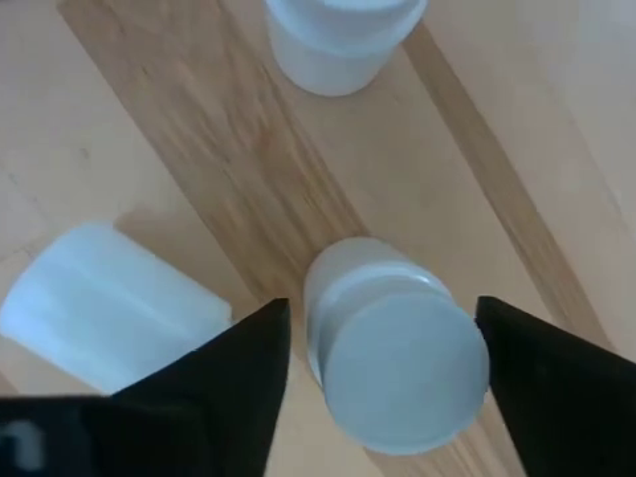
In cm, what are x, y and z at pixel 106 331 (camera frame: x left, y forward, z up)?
(5.4, 11.4, -2.4)

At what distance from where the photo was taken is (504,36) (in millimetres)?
147

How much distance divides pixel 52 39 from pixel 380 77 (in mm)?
106

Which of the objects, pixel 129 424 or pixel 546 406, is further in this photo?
pixel 546 406

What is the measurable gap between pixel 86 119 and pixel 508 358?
144 millimetres

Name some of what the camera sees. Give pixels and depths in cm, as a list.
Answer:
- upright pill bottle (398,347): 8.6 cm

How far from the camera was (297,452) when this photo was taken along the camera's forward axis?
16.4cm

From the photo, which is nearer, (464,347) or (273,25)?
(464,347)

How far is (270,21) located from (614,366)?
0.113 meters

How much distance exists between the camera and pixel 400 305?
0.280ft

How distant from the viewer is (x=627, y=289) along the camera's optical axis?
0.531 ft

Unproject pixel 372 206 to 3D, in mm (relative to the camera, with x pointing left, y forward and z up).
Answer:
(-20, 153, 12)

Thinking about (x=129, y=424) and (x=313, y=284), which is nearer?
(x=129, y=424)

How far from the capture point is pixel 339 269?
114 mm

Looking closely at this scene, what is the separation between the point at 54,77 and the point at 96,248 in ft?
0.210

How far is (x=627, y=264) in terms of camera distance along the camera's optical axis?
16.0 cm

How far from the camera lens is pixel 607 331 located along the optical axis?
16.4 cm

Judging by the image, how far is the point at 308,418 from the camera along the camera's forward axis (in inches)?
6.40
